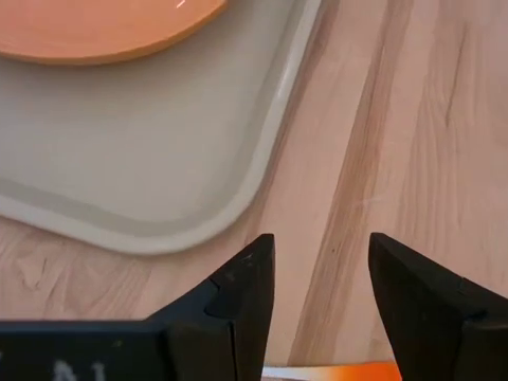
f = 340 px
What is the tray at (113, 153)'s position relative to the fingertips, in the tool frame? Roughly is fine. Answer: Travel 5in left, 0in up and 5in forward.
